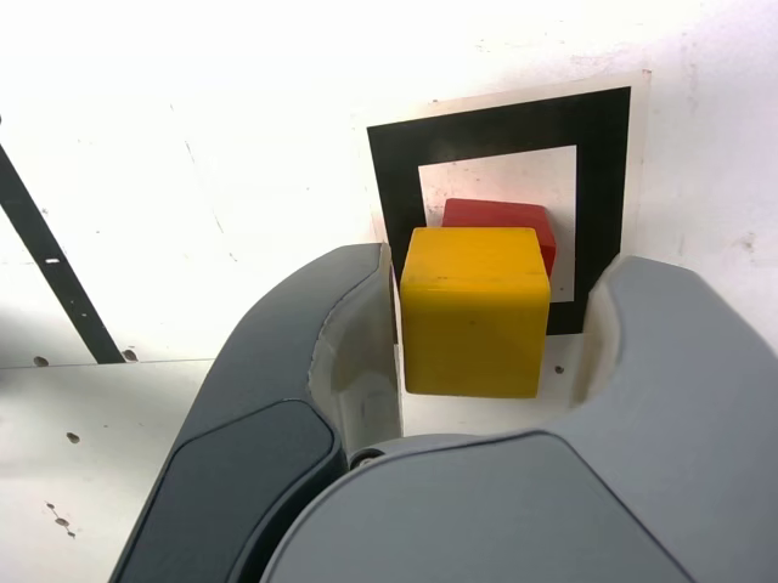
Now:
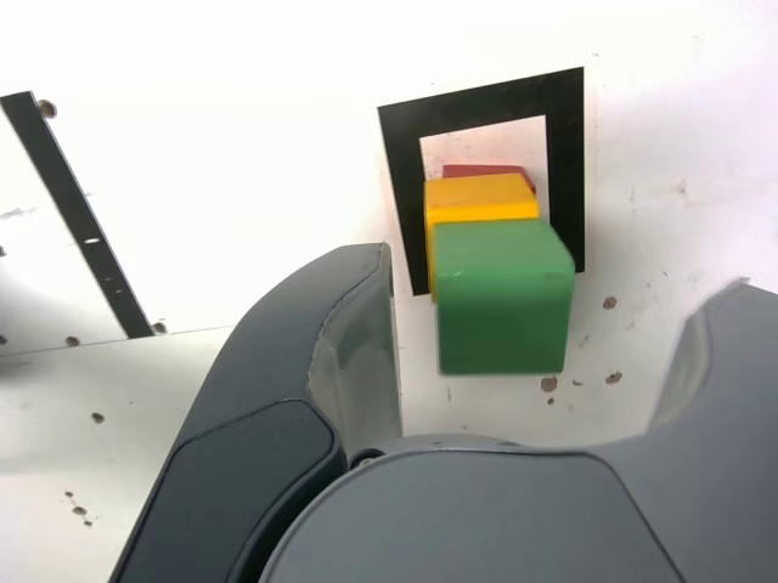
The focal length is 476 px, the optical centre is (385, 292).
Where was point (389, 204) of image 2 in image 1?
[380, 237]
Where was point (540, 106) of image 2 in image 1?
[571, 134]
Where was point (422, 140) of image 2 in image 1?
[421, 169]
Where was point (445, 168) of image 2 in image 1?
[448, 202]
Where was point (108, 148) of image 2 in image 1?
[61, 162]
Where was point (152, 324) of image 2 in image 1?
[121, 351]
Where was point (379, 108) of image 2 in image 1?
[369, 129]
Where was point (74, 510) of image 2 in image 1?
[57, 521]
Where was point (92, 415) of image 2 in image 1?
[68, 435]
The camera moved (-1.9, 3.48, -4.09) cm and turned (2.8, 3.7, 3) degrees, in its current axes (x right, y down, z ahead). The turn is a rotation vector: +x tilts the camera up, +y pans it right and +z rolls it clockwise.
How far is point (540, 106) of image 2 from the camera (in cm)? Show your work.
In image 1: (571, 134)
Lens distortion: small
Corrected for the turn = (571, 134) rotated by (-2.8, -3.7, -3) degrees = (526, 154)
Shift in y = 154 - 106 = 48 px
Pixels from centre = 154 - 292 = -138 px
Depth = (focal length * move down - pixels from centre * move ahead) / shift = (476 * 3.48 - (-138) * (-4.09)) / 48 = (1656.48 - 564.42) / 48 = 1092.06 / 48 = 22.8 cm
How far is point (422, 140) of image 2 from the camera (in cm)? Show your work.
In image 1: (421, 169)
Lens distortion: small
Corrected for the turn = (421, 169) rotated by (-2.8, -3.7, -3) degrees = (384, 193)
Shift in y = 193 - 140 = 53 px
Pixels from centre = 193 - 292 = -99 px
Depth = (focal length * move down - pixels from centre * move ahead) / shift = (476 * 3.48 - (-99) * (-4.09)) / 53 = (1656.48 - 404.91) / 53 = 1251.57 / 53 = 23.6 cm
